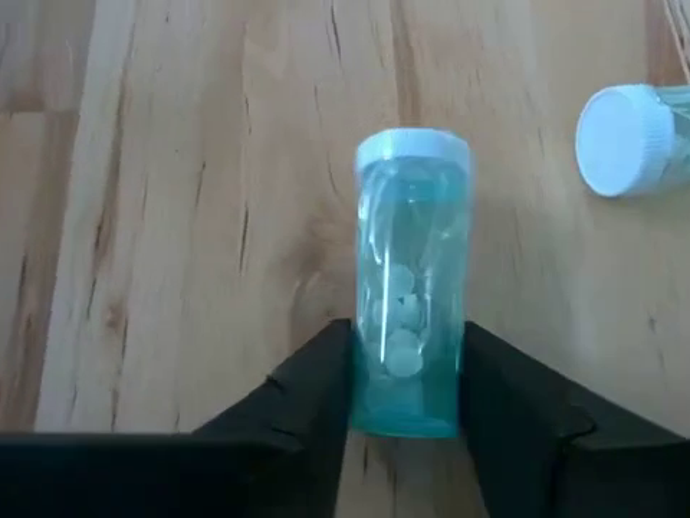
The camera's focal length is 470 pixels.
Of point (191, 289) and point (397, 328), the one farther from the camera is point (191, 289).
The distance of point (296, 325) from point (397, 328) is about 3.2 centimeters.
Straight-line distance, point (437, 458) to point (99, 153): 11.7 centimeters.
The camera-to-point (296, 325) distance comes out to 11.4 centimeters.
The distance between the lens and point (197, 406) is 10.9 centimeters.
